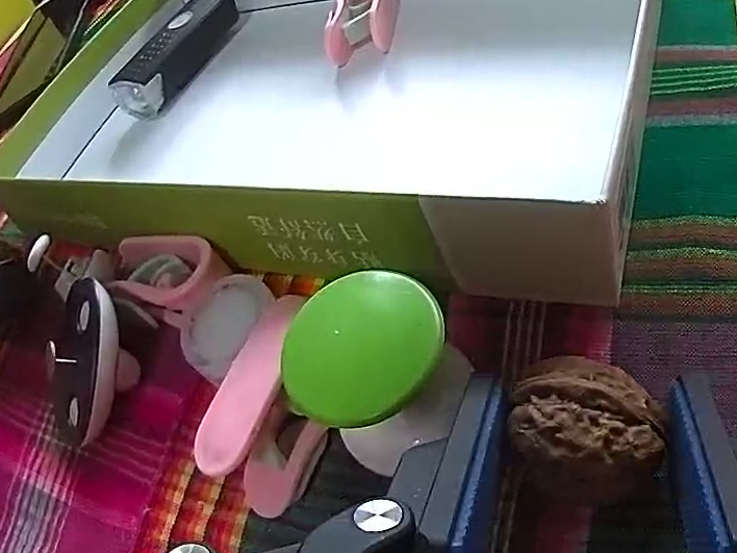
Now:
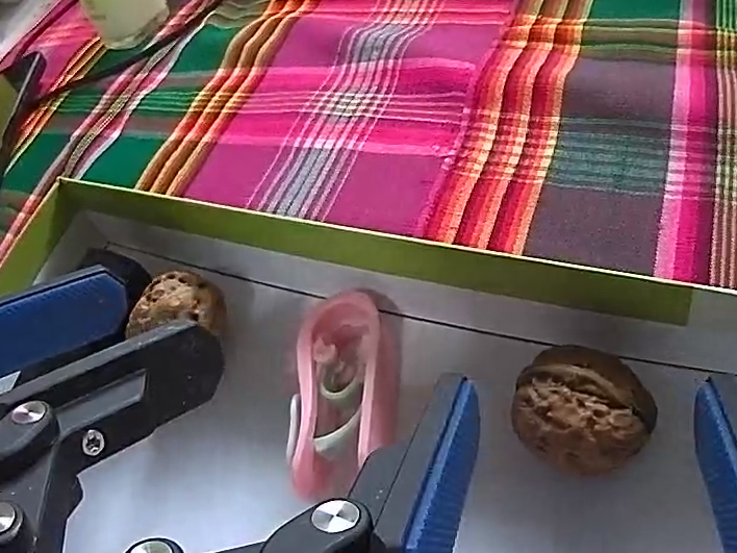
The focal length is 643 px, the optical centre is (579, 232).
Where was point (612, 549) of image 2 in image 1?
[520, 49]
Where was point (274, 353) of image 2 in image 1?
[311, 26]
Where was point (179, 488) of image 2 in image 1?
[238, 99]
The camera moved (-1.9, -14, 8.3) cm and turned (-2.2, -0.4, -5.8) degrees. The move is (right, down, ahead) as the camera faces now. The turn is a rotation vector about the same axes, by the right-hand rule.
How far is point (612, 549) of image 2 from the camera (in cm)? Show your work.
Same point in image 1: (520, 49)
Lens distortion: too large to triangulate
Estimated depth ≈ 12.6 cm
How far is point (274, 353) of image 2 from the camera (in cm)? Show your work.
Same point in image 1: (311, 26)
Lens distortion: too large to triangulate
Estimated depth ≈ 15.8 cm
